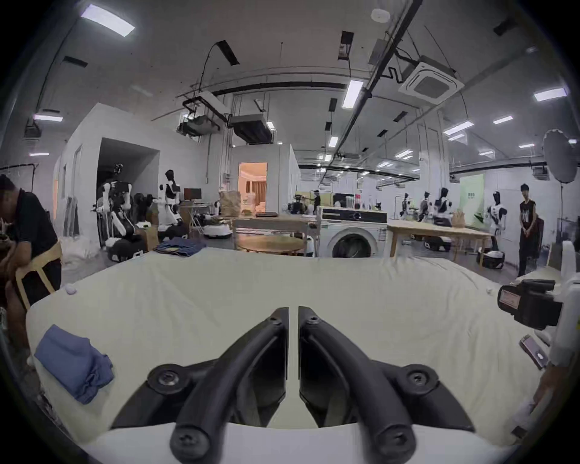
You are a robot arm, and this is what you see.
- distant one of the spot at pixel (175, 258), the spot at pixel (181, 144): The spot at pixel (181, 144).
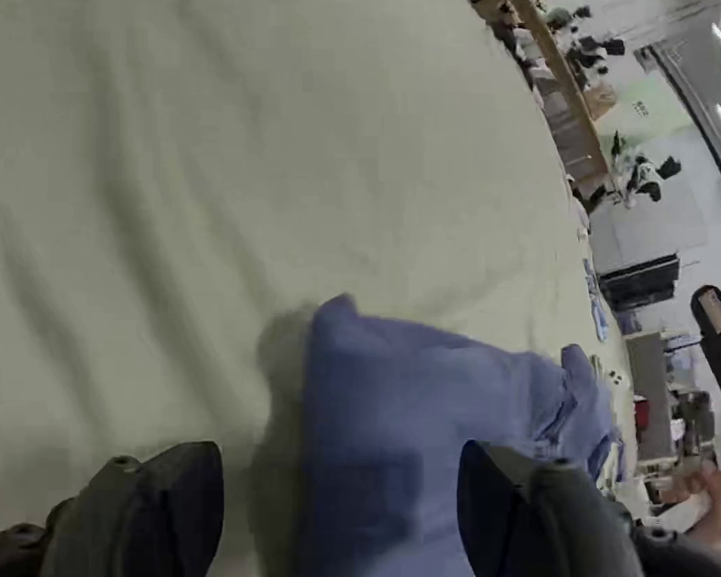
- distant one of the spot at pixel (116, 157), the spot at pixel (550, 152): The spot at pixel (550, 152).
